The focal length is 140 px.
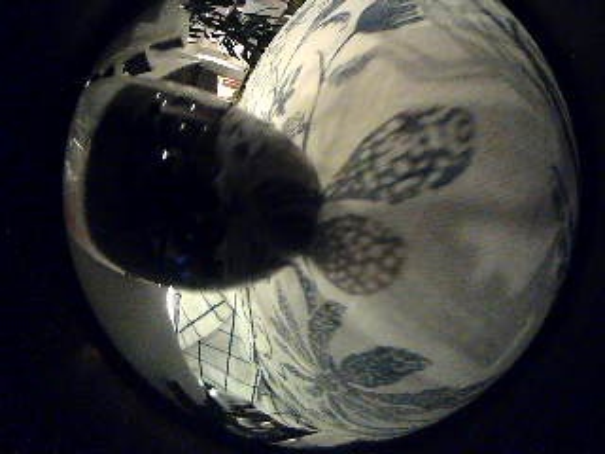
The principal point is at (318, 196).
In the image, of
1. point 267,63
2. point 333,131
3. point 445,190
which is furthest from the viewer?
point 267,63

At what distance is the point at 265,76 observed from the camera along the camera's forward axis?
0.465 ft

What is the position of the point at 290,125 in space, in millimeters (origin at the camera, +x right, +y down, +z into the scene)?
(-15, -30, 63)

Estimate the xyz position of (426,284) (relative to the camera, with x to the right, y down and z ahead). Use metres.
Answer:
(0.019, 0.017, 0.019)

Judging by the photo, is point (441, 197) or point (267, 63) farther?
point (267, 63)

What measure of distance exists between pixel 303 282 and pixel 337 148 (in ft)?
0.149

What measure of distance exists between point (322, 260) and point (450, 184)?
0.118 ft

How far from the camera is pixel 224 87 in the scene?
2.872 meters

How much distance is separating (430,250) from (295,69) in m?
0.105

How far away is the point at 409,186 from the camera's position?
24 millimetres

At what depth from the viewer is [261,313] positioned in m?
0.075

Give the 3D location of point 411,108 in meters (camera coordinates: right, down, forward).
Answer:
(0.018, -0.017, 0.024)

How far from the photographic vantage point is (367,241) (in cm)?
2.9

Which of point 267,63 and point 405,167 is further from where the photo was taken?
point 267,63

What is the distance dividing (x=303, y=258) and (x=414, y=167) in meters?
0.042

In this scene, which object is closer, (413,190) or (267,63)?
(413,190)

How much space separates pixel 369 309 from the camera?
0.026 metres

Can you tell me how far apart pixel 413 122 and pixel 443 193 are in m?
0.015

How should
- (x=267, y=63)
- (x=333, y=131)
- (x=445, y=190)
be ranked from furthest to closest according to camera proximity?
1. (x=267, y=63)
2. (x=333, y=131)
3. (x=445, y=190)

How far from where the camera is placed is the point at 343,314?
0.030 m

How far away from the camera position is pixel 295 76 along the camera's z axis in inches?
2.70

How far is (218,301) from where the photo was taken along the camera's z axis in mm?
138
